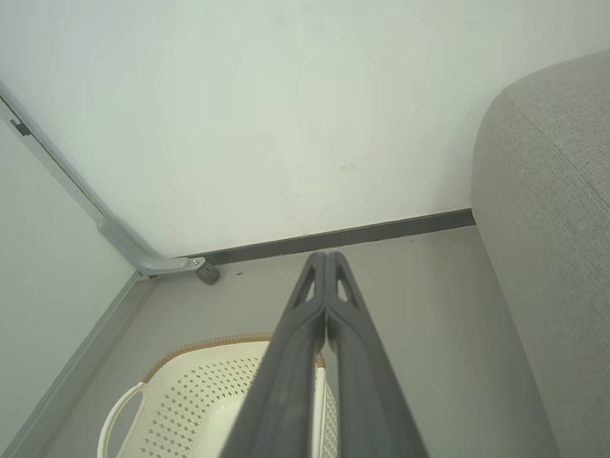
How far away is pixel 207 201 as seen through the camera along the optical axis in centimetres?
78.7

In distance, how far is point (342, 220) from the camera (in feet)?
2.446

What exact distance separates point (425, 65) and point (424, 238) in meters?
0.363

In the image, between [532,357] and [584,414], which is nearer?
[584,414]

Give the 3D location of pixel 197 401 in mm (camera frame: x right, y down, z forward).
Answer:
(-192, 305, 546)

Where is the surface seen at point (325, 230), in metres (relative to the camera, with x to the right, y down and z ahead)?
(0.053, 0.003, 0.777)

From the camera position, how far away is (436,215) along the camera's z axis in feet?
2.234

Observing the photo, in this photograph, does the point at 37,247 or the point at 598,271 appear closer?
the point at 598,271

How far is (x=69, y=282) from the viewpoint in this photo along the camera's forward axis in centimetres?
75.1

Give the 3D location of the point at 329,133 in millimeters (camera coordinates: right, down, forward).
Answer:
(49, -186, 614)

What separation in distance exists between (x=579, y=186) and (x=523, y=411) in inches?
13.27

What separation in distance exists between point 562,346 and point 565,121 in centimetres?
22.5

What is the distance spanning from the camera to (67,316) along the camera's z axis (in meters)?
0.729

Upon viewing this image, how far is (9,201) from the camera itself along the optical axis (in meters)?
0.674

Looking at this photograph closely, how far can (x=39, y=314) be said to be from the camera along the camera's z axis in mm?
679

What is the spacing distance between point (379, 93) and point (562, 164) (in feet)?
1.156

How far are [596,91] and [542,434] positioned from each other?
0.427 m

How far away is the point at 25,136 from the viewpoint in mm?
724

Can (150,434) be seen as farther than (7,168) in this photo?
No

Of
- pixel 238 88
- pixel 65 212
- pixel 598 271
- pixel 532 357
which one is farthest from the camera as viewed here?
pixel 65 212

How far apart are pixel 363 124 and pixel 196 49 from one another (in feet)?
1.040

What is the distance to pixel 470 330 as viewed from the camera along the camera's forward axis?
0.502 meters

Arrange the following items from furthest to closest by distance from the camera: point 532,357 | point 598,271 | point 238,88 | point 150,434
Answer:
point 238,88
point 150,434
point 532,357
point 598,271
